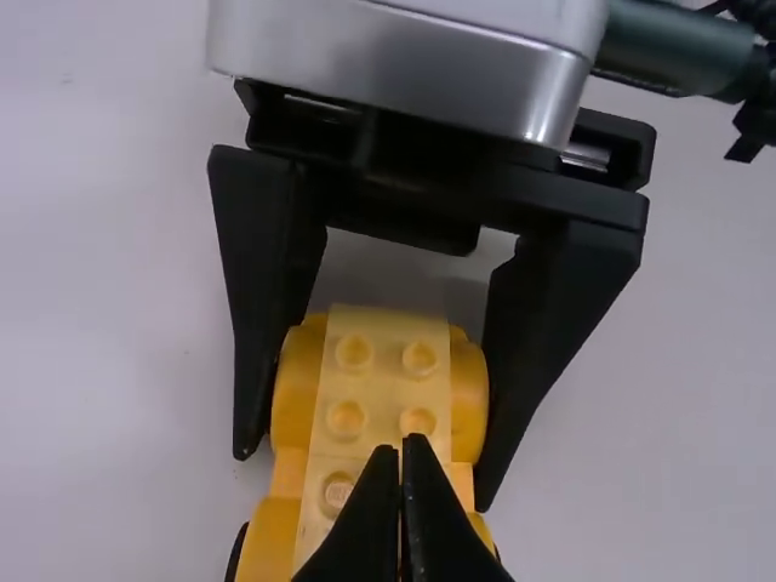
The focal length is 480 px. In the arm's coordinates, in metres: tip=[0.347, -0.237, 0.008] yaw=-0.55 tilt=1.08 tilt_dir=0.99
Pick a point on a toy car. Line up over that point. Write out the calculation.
Toy car: pixel (340, 438)
Where the gripper would land: (391, 513)
Error right in the image ≈ -0.013 m
Error up in the image ≈ 0.008 m
Image right, in the arm's axes = (cos(yaw), sin(yaw)) = (cos(-0.55), sin(-0.55)) = (0.853, -0.523)
Image up, in the arm's axes = (-sin(yaw), cos(yaw)) = (0.523, 0.853)
Move = error right * image right + error up * image up = -0.013 * (0.853, -0.523) + 0.008 * (0.523, 0.853) = (-0.007, 0.014) m
Goal = tip + move = (0.347, -0.237) + (-0.007, 0.014) = (0.340, -0.223) m
Length of the move = sqrt((-0.007)^2 + 0.014^2) = 0.016 m
Already lined up (within 0.02 m)? 0.016 < 0.02, so yes
